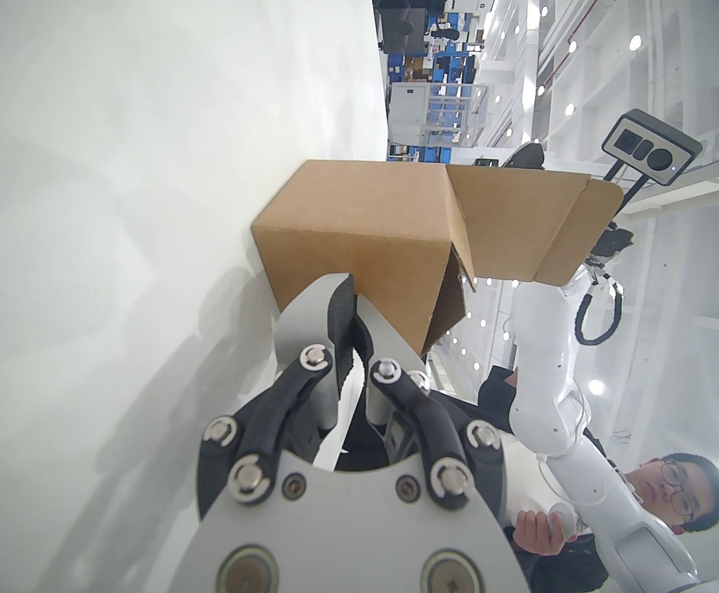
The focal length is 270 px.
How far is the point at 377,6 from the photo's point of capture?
10.119 feet

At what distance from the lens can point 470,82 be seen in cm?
544.9

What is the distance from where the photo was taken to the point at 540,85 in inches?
189.72

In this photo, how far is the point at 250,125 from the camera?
0.343 ft

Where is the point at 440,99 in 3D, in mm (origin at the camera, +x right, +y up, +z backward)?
(1802, 4073, -5255)

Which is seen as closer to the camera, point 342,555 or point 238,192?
point 342,555

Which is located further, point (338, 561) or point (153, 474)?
point (153, 474)

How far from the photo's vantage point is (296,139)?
0.15 meters

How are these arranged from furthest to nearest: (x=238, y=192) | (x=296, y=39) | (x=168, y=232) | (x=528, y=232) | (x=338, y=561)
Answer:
(x=528, y=232) → (x=296, y=39) → (x=238, y=192) → (x=168, y=232) → (x=338, y=561)

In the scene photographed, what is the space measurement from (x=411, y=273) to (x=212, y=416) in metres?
0.10

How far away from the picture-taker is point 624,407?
372.3 centimetres

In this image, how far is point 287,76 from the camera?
5.12 inches

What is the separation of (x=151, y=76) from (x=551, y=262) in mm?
218

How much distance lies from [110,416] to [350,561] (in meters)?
0.06

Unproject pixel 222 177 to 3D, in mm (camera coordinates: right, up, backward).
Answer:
(-45, 43, -92)

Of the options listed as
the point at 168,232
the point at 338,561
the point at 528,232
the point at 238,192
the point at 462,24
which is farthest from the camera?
the point at 462,24

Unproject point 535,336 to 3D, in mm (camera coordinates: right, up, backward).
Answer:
(275, -53, -393)

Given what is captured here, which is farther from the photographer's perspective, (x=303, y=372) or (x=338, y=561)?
(x=303, y=372)

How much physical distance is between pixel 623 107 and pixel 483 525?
5980mm

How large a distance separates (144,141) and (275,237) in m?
0.06

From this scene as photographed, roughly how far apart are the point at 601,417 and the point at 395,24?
6492 millimetres

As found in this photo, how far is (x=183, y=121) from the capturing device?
73 millimetres

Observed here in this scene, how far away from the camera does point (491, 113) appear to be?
574.8 cm
